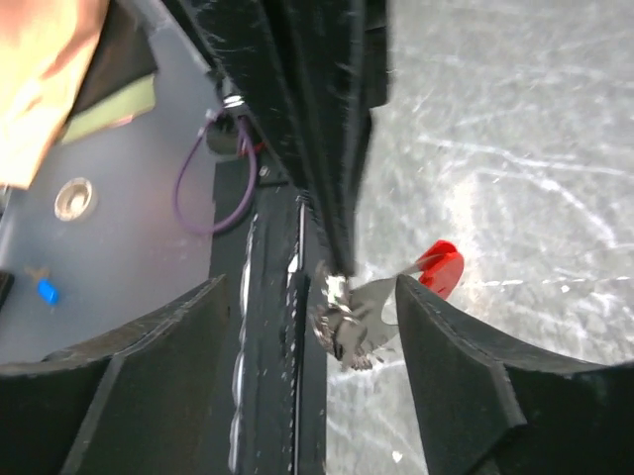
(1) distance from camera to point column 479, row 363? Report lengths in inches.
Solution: Roughly 2.7 inches.
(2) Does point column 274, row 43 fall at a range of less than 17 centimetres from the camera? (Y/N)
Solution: Y.
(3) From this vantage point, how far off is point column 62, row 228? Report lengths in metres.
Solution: Roughly 0.586 metres.
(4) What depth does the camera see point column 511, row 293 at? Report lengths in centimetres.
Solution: Roughly 41.5 centimetres.
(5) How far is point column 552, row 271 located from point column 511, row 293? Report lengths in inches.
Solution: Roughly 1.9 inches.
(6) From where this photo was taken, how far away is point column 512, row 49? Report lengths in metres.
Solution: Roughly 0.522 metres.
